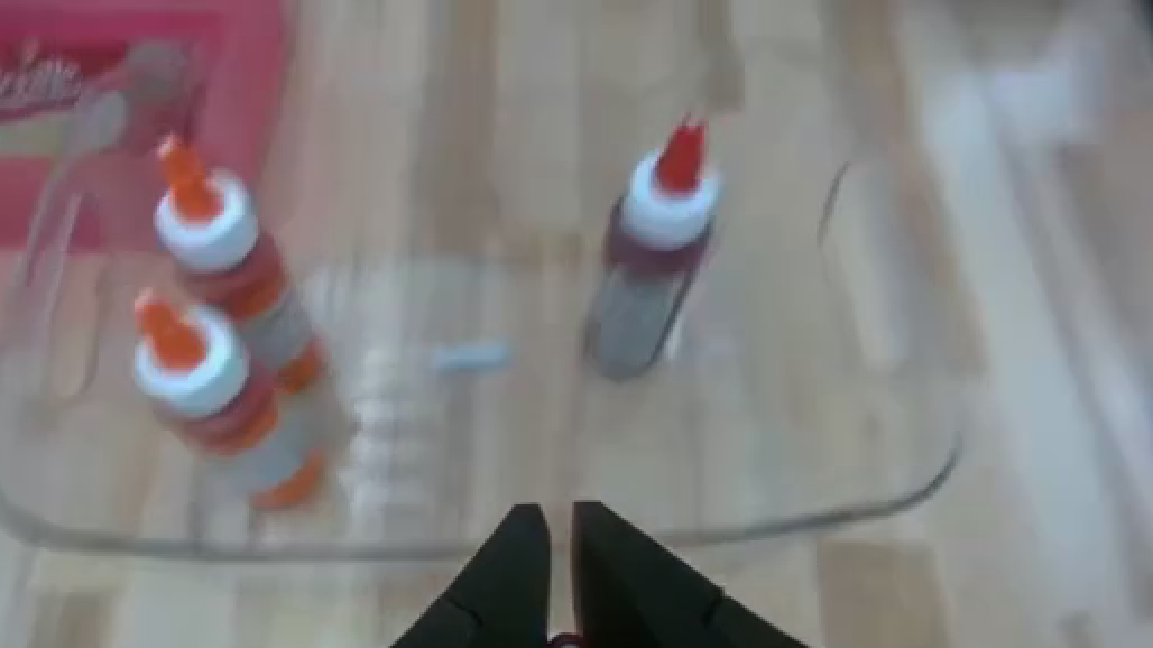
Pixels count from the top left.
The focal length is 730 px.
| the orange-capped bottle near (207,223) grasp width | 3.3 cm |
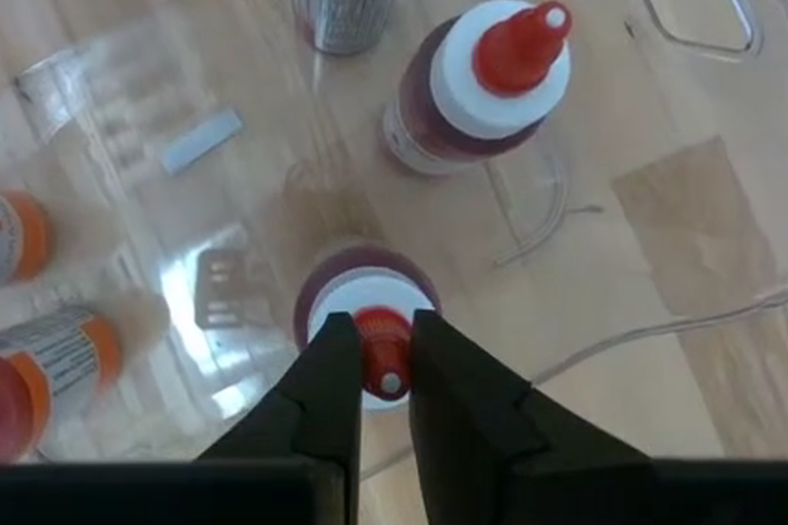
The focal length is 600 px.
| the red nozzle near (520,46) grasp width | 1.4 cm |
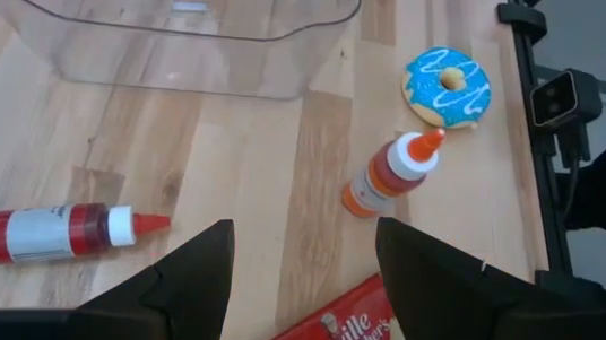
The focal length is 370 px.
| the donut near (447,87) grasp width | 8.0 cm |
